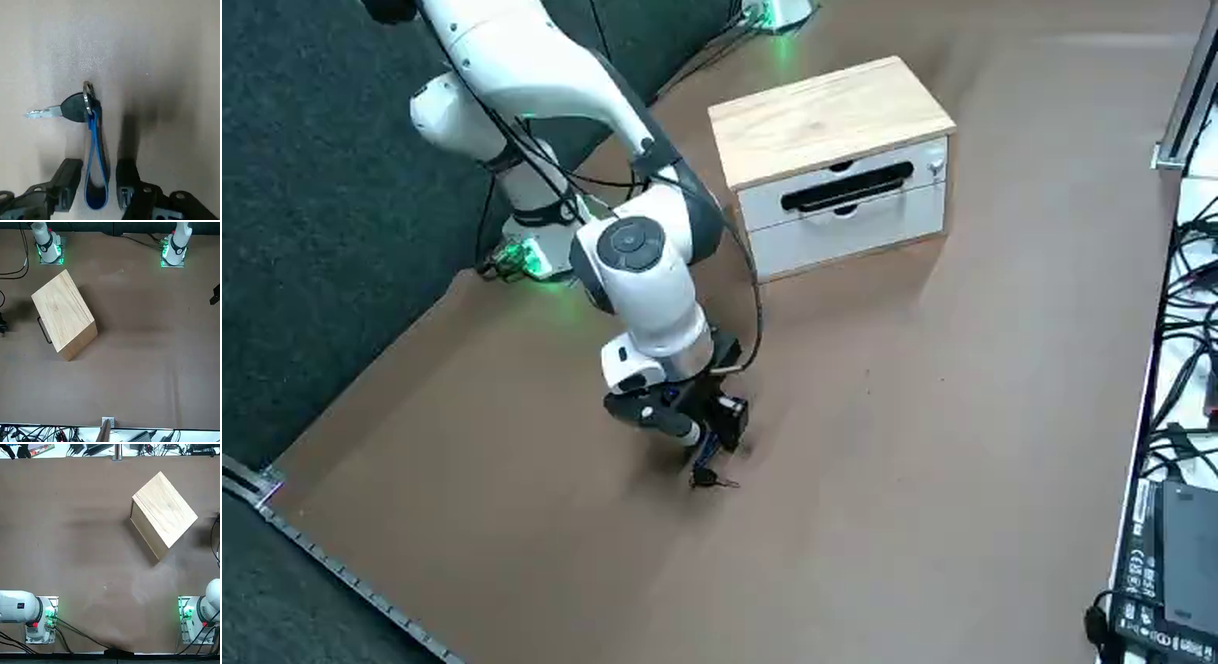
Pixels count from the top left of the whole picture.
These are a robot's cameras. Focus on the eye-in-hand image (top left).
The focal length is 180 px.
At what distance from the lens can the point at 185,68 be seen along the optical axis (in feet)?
0.514

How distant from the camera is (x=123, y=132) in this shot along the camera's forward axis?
16.4 centimetres

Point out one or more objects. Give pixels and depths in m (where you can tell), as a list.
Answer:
- metal ring [88,98]
- key [74,108]: 0.152 m

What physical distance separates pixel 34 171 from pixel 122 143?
0.290 ft

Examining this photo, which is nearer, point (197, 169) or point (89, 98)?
point (89, 98)

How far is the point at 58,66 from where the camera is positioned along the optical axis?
0.156 meters

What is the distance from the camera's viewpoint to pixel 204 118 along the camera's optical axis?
0.163m

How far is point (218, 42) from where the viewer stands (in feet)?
0.504

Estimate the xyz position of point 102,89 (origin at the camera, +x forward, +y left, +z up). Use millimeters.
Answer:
(159, 7, 19)

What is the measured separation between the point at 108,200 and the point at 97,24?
164mm

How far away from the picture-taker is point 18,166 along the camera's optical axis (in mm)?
169

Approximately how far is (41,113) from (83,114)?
0.128ft

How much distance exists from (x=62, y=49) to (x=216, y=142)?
0.542 feet

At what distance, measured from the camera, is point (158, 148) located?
0.166 meters

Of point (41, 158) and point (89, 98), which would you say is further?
point (41, 158)

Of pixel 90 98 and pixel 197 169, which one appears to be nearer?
pixel 90 98

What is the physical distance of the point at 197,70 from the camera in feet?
0.515

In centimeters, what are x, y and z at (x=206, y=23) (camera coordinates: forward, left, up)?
(15.1, -8.2, 7.4)
